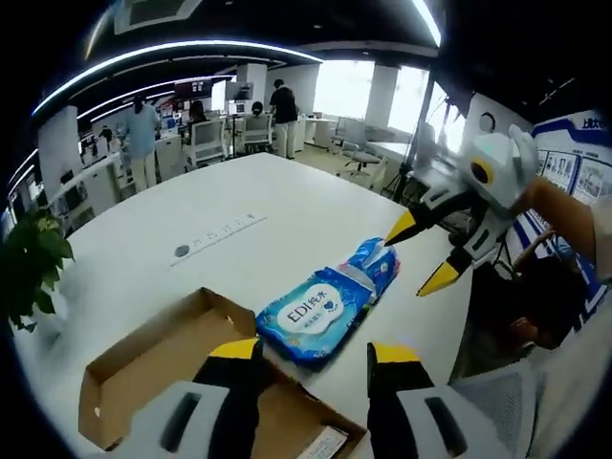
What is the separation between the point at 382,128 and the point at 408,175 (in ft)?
12.158

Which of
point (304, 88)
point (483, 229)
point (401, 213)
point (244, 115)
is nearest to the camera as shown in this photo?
point (483, 229)

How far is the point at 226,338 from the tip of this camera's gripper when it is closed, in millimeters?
171

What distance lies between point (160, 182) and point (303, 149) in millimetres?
3035

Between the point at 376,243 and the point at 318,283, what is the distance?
160 mm

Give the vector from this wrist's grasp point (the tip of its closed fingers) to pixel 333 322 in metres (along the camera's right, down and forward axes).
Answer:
(0.029, 0.057, 0.153)

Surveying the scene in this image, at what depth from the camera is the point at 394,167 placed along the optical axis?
2.164 m

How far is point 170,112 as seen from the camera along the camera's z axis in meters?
3.411

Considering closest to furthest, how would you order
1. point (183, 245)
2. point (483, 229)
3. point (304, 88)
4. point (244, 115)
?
point (483, 229) → point (183, 245) → point (244, 115) → point (304, 88)

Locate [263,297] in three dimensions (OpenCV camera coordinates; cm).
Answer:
(-9.3, 8.8, 34.7)

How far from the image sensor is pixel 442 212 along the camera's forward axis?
7.75 inches

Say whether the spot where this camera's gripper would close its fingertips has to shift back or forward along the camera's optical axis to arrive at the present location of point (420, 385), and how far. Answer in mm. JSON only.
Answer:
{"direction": "back", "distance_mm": 66}

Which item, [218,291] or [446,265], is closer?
[446,265]

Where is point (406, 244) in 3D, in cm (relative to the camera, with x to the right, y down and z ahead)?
(25.7, -1.2, 52.5)

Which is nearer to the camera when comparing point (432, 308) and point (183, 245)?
point (432, 308)

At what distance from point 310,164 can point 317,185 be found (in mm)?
2750

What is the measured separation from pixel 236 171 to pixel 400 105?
405.8 centimetres

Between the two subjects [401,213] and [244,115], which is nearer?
[401,213]

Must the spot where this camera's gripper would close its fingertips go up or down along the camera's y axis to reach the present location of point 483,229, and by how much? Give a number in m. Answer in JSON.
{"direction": "up", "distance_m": 0.070}

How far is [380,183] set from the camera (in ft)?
8.077

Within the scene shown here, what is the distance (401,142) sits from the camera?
3.434 m

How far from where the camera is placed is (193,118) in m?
1.771

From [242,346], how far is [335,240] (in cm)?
42.8

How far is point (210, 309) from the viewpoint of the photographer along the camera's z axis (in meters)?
0.291

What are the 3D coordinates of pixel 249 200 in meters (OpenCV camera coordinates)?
(-0.211, -0.155, 0.608)

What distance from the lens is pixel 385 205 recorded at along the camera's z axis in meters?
0.698

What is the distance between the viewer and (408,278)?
42.2 centimetres
